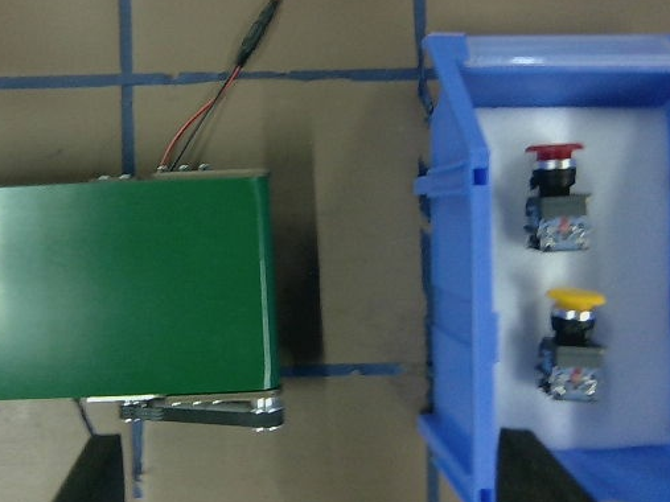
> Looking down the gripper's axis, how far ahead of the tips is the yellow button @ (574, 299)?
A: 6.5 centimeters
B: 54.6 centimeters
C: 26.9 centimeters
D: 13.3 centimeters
C: 26.9 centimeters
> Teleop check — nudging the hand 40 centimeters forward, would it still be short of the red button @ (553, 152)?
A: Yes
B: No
B: No
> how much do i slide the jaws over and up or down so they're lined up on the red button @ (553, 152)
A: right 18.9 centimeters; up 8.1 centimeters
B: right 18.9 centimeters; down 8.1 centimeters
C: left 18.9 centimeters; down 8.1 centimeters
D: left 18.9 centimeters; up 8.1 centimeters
A: right 18.9 centimeters; up 8.1 centimeters
